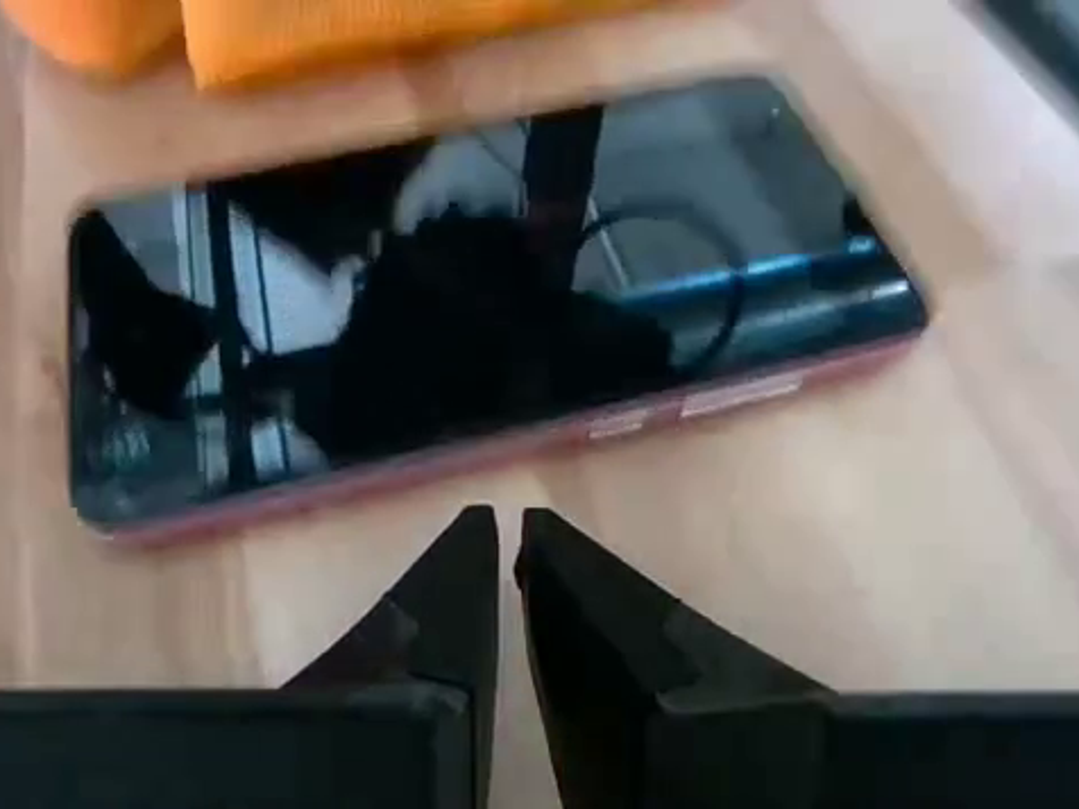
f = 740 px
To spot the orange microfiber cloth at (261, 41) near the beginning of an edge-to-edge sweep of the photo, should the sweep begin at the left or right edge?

left

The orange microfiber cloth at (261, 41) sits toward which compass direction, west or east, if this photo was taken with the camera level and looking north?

west

